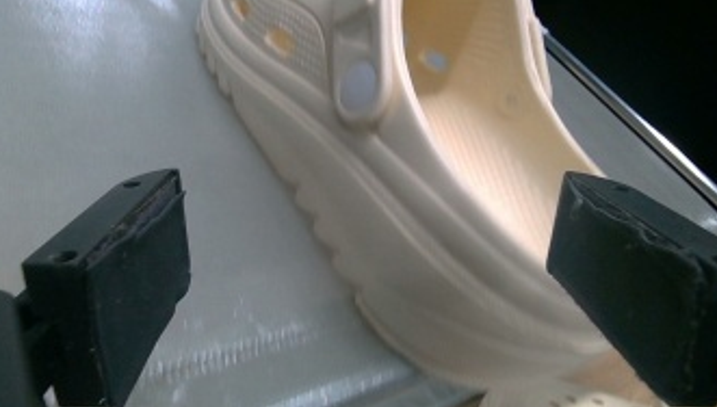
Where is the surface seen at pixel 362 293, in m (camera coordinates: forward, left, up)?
(0.164, -0.001, -0.031)

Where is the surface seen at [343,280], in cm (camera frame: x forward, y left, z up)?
(17.0, 0.6, -2.8)

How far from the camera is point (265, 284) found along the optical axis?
0.156 metres

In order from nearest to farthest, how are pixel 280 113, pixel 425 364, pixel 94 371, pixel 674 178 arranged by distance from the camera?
pixel 94 371, pixel 425 364, pixel 280 113, pixel 674 178

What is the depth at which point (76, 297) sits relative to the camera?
6.4cm

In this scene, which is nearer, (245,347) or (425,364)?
(245,347)

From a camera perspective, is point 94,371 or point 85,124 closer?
point 94,371

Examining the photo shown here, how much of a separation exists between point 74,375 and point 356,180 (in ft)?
0.338

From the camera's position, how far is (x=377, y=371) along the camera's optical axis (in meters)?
0.150

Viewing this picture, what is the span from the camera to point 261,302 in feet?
0.495

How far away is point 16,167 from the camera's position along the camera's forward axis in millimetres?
147

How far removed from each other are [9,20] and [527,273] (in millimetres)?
222

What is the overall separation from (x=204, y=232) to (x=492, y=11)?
162 millimetres

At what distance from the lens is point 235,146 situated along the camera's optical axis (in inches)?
7.62

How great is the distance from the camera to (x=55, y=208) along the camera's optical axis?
5.62 inches

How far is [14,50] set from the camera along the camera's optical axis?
0.179m

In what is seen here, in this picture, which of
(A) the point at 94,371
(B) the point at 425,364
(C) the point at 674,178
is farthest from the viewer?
(C) the point at 674,178

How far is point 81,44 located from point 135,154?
6.7 centimetres

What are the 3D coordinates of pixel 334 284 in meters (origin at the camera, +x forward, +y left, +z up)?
(0.168, 0.009, -0.029)

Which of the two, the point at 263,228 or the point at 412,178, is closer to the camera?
the point at 412,178

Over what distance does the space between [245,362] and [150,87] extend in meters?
0.126

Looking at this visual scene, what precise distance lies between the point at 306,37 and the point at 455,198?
0.085 meters

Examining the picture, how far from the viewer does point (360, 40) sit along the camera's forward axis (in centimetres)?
15.0
